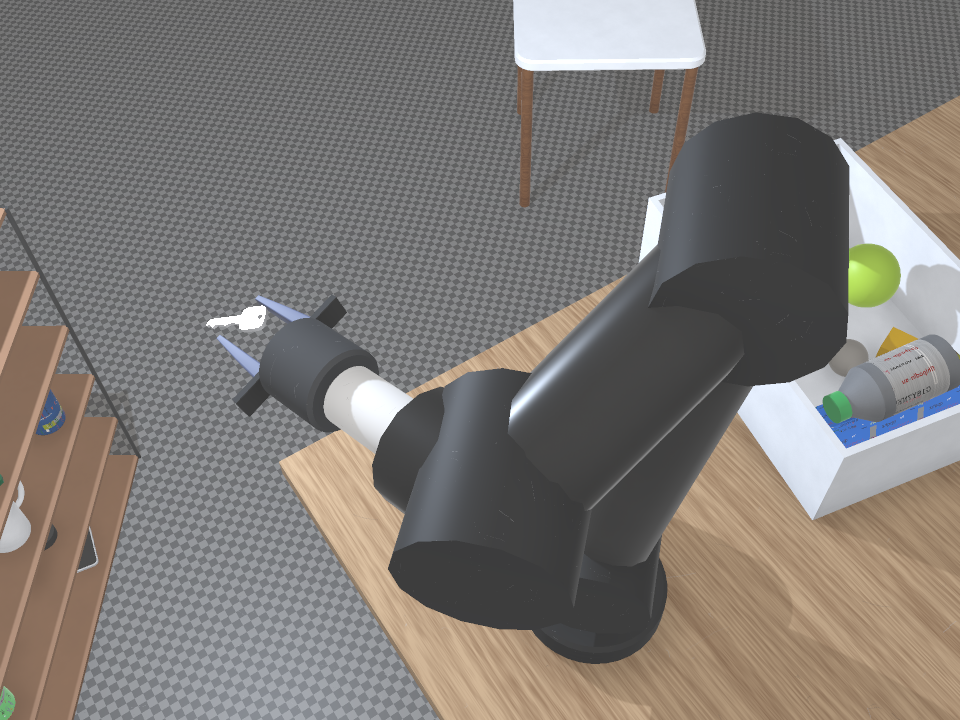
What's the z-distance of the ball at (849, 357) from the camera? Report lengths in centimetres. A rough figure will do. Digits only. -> 110
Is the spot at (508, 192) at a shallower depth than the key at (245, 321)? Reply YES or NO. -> NO
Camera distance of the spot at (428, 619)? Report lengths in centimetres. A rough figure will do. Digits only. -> 97
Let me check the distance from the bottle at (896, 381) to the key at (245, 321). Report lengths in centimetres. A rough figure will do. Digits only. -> 63
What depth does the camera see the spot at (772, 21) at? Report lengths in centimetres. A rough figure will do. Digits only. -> 314
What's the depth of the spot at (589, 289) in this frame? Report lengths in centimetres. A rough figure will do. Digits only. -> 247
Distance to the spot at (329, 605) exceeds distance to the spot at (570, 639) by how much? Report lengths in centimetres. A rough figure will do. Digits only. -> 106
